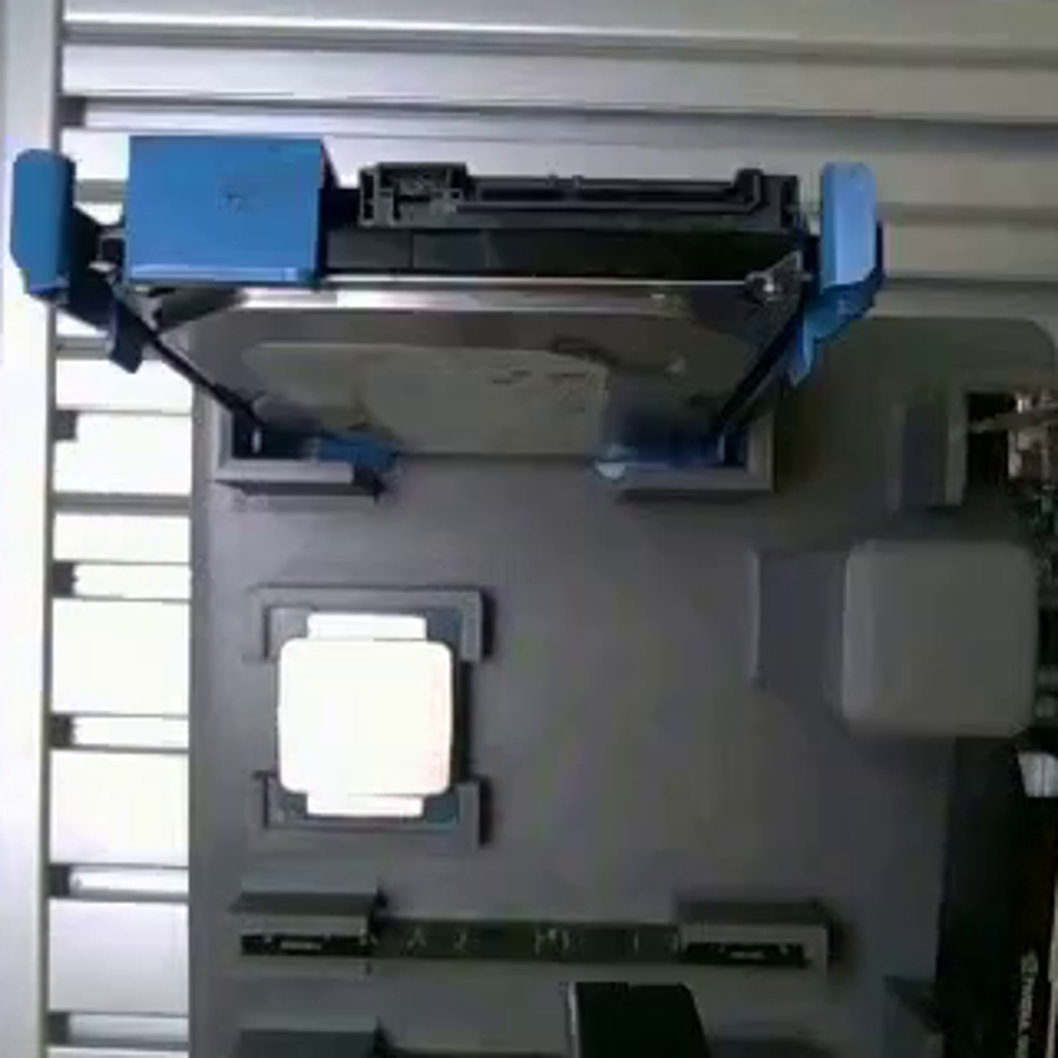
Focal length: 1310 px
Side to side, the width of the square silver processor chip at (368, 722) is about 4 centimetres.
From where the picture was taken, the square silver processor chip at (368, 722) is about 32 centimetres away.
